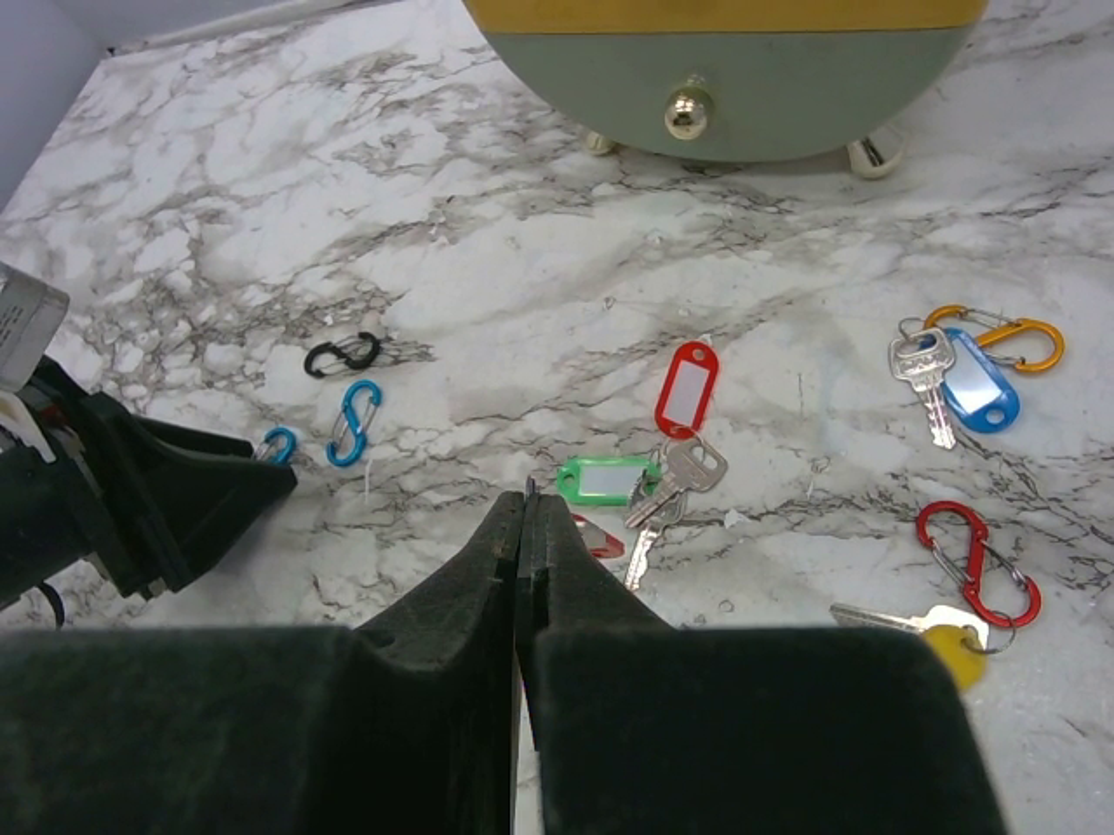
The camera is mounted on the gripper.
The real width of the red tag at [690, 381] is roughly 2 centimetres.
Of the red tag at [690, 381] and the blue-tagged key at [984, 400], the more remote from the camera is the red tag.
The red tag at [690, 381] and the blue-tagged key at [984, 400] are 12 centimetres apart.
The camera is separated from the red carabiner at [968, 578] by 25 centimetres.
